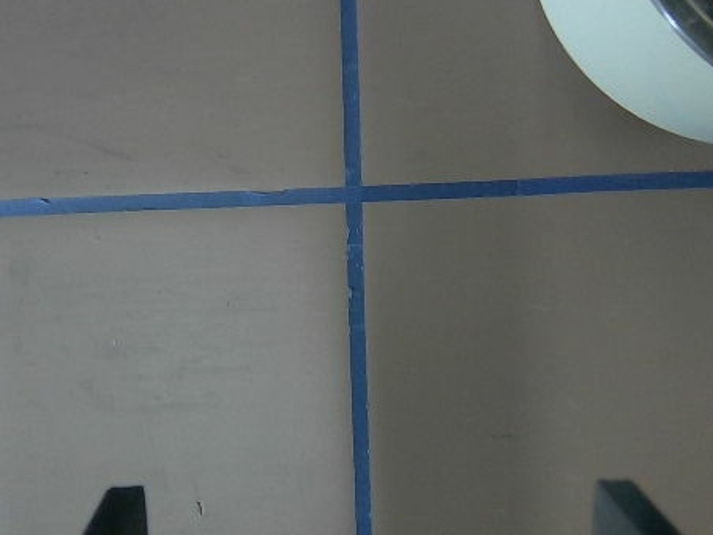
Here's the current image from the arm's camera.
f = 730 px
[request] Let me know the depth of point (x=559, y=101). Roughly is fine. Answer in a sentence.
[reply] Point (x=559, y=101) sits about 432 mm away.
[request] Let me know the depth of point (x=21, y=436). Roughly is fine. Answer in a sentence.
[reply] Point (x=21, y=436) sits about 455 mm away.
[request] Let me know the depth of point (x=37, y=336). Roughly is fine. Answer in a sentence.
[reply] Point (x=37, y=336) sits about 447 mm away.
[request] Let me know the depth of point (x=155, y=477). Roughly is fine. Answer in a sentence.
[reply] Point (x=155, y=477) sits about 460 mm away.
